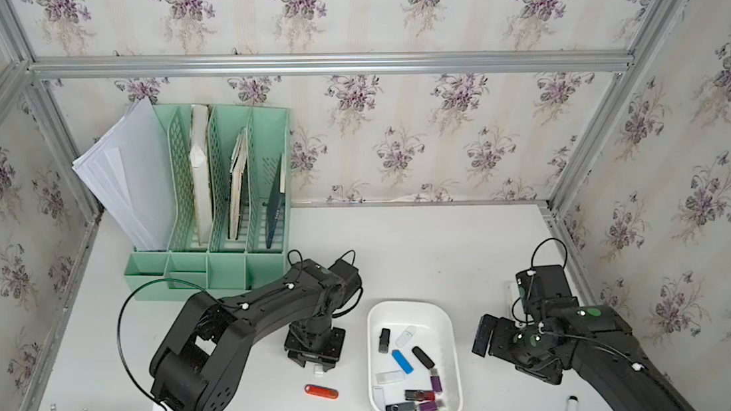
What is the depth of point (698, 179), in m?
0.852
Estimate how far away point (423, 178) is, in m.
1.232
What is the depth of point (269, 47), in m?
0.971
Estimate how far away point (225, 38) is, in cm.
95.7
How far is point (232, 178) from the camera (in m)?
1.010
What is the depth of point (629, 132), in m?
1.025
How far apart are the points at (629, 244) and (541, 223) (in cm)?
21.7
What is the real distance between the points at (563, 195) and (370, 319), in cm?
66.0
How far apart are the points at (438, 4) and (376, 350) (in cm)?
67.4
